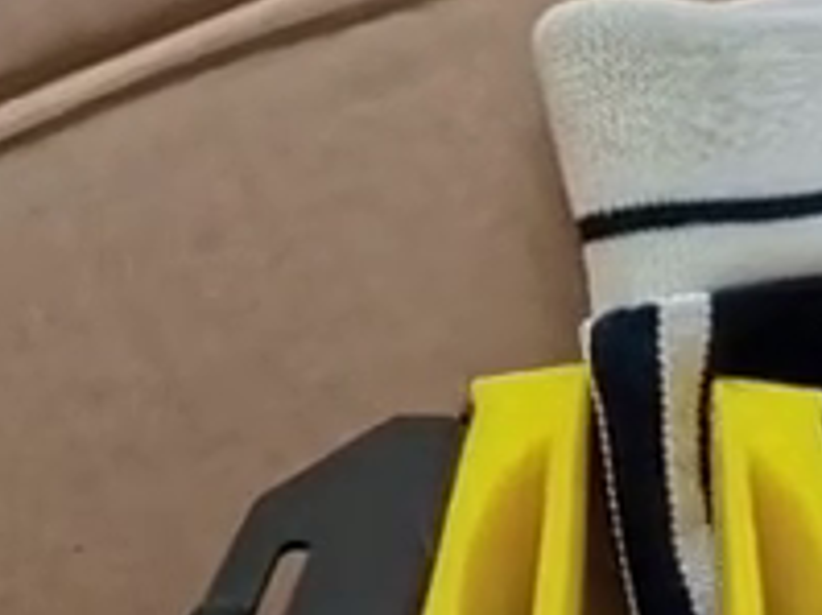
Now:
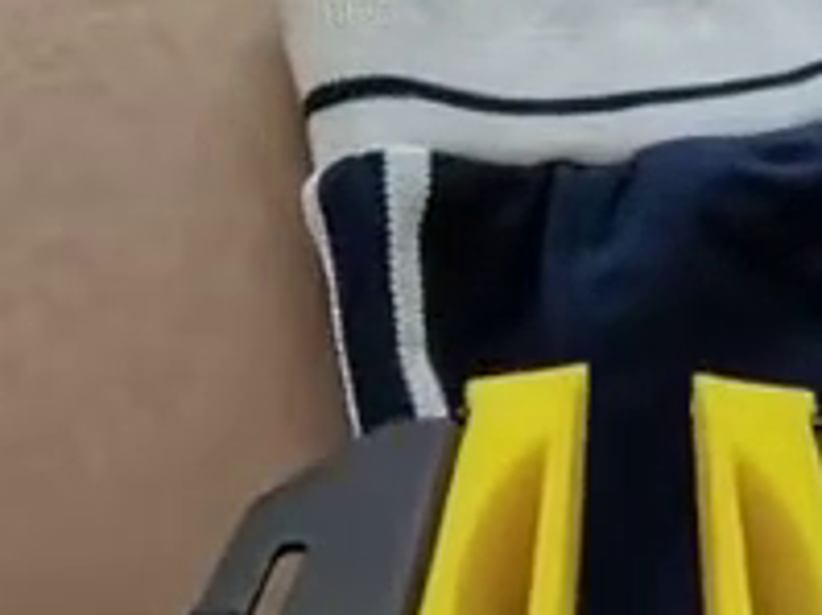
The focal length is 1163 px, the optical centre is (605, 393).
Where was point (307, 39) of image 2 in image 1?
[577, 153]
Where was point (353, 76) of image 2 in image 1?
[625, 204]
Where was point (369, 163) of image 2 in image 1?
[641, 317]
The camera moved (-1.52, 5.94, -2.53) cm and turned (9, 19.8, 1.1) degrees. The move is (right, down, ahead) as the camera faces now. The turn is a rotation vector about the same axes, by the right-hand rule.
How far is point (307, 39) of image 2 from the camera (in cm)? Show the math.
Same point in image 1: (577, 153)
Lens distortion: too large to triangulate
Depth by eye ≈ 22.7 cm
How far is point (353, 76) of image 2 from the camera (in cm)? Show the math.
Same point in image 1: (625, 204)
Lens distortion: too large to triangulate
Depth by eye ≈ 22.6 cm
